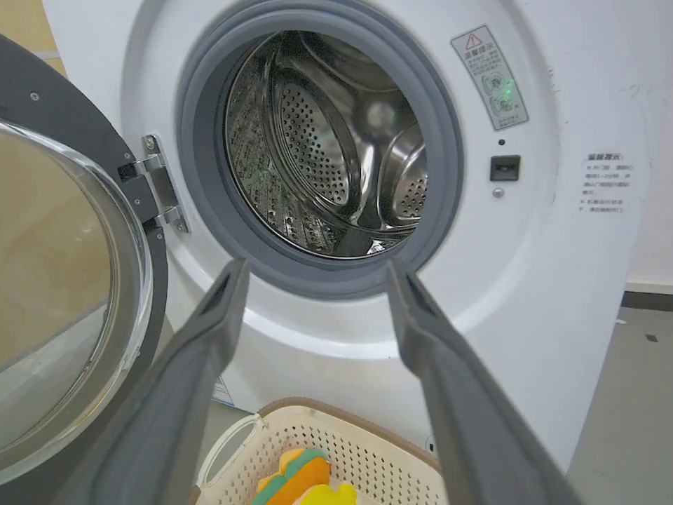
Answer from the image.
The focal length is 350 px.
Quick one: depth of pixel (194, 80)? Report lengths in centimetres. 36
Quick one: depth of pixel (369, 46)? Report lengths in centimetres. 29
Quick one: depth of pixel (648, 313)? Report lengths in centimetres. 79
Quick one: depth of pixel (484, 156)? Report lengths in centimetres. 30
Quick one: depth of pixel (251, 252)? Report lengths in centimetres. 47
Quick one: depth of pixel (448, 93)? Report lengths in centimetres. 29
